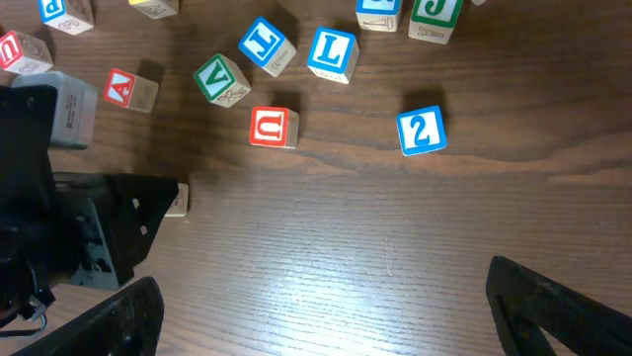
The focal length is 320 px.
The gripper backs away from the blue-bordered cube near <382, 21> by moving to the left.
Horizontal move in the image needed to bring the blue-bordered cube near <382, 21> to the red-lettered wooden block near <275, 120>: left.
Considering only the image's vertical axis, the way the blue-bordered cube near <382, 21> lies from the red-lettered wooden block near <275, 120> is up.
